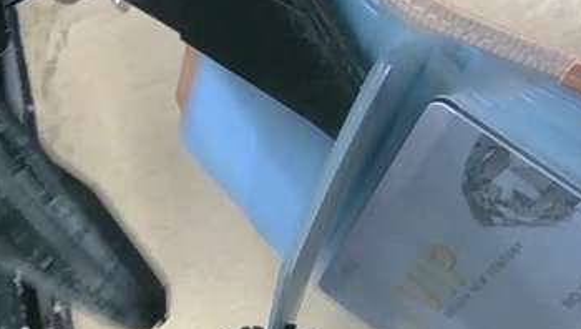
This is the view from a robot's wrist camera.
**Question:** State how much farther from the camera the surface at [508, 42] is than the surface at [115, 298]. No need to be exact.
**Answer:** 3cm

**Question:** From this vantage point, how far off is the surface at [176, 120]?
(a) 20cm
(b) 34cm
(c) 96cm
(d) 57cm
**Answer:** b

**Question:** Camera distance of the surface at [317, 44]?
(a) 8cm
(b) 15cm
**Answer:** b

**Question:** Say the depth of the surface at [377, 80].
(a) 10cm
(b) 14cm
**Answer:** b

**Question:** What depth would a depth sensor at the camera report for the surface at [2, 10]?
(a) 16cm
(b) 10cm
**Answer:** a

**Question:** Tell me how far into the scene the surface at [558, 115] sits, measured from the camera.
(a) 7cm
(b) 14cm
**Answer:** b

